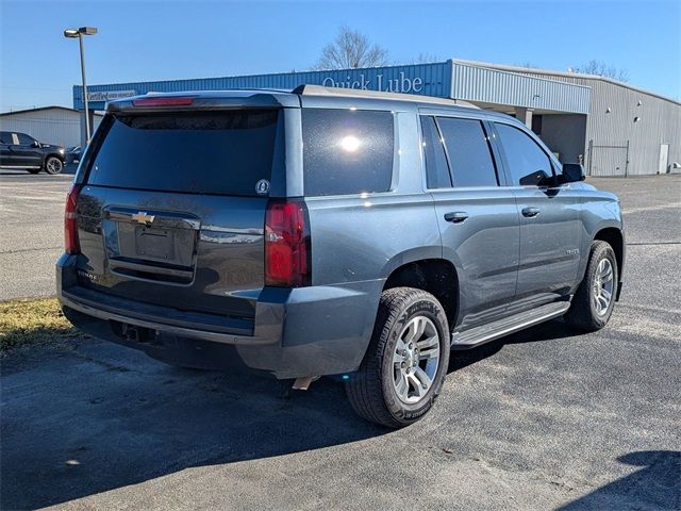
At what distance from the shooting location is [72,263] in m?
4.39

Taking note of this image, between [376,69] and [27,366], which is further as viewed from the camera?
[376,69]

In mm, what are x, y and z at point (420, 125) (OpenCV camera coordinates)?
(531, -862, 4477)

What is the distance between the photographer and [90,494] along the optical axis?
3.38 meters

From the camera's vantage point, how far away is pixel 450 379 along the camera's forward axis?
5059 mm

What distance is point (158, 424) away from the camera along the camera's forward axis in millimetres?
4211

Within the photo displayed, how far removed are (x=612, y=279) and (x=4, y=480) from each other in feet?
17.9

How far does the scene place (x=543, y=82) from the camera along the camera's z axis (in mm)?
35531

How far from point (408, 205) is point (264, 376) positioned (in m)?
1.36

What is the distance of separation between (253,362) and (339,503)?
0.82m

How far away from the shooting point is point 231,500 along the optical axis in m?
3.32

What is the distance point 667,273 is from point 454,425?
6.47m

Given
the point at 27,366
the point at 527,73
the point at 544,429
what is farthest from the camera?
the point at 527,73

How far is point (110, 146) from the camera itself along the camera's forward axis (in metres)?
4.32

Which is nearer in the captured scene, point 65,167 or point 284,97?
point 284,97

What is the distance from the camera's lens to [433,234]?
4277 mm

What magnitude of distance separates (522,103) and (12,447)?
33146 mm

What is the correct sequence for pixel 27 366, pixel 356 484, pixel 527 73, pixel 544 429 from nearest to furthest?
pixel 356 484, pixel 544 429, pixel 27 366, pixel 527 73

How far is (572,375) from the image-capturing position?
17.0 ft

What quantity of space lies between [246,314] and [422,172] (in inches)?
61.4

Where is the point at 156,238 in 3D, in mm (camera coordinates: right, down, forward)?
(-1038, -93, 3828)

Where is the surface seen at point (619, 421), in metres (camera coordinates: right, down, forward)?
(1.78, 1.05, 4.31)

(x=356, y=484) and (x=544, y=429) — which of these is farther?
(x=544, y=429)
